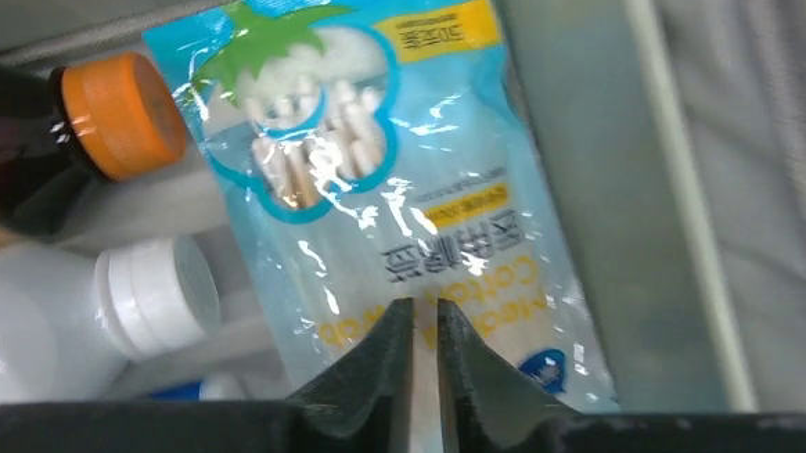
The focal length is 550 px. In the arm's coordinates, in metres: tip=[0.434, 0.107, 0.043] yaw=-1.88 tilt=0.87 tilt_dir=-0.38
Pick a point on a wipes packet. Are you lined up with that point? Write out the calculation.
Wipes packet: pixel (364, 141)
Where the gripper would land if lowered straight down: (422, 309)
Gap right in the picture ~ -0.016 m
Gap up in the picture ~ 0.046 m
Picture right, in the arm's axes = (cos(yaw), sin(yaw)) = (cos(-1.88), sin(-1.88)) = (-0.304, -0.953)
Picture up, in the arm's axes = (-sin(yaw), cos(yaw)) = (0.953, -0.304)
Move = gap right * picture right + gap up * picture up = -0.016 * (-0.304, -0.953) + 0.046 * (0.953, -0.304) = (0.049, 0.001) m
Goal = tip + move = (0.434, 0.107) + (0.049, 0.001) = (0.483, 0.108) m
Length of the move = sqrt(0.049**2 + 0.001**2) = 0.049 m
Lined up (within 0.02 m)? 0.049 >= 0.02, so no
